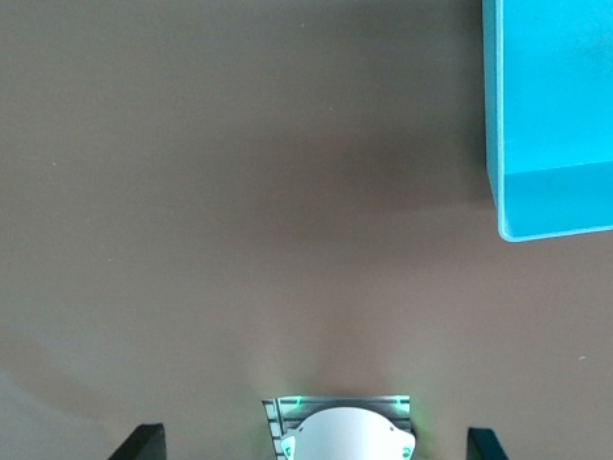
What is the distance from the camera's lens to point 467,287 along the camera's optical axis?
1.820ft

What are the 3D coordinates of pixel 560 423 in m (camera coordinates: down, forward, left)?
(0.267, 0.661, -0.350)

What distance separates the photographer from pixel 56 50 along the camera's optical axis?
18.40 inches

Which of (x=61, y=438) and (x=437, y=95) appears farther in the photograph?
(x=61, y=438)

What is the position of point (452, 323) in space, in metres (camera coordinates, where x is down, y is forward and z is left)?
(0.110, 0.584, -0.172)

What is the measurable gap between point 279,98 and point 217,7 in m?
0.09

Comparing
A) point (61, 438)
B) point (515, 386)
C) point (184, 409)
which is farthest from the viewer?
point (61, 438)

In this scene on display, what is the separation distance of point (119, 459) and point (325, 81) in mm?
379

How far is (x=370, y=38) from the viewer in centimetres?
43.0

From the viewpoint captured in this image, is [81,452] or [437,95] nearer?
[437,95]

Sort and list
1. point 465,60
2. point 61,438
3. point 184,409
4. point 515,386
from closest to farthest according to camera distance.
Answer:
point 465,60, point 515,386, point 184,409, point 61,438

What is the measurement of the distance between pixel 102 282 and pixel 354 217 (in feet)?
1.00

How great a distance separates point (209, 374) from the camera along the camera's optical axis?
0.67 meters

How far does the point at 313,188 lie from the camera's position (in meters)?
0.51

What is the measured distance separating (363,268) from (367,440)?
24.1 cm

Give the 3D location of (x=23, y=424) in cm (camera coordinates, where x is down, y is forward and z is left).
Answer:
(28.7, 77.2, 41.4)

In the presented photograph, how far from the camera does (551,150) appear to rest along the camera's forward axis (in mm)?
455

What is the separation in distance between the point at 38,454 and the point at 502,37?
865 mm

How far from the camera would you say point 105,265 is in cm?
59.1

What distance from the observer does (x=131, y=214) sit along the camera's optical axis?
550 millimetres

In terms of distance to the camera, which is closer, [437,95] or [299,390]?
[437,95]

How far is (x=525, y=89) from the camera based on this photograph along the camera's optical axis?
0.43 m

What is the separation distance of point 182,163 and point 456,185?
267 mm
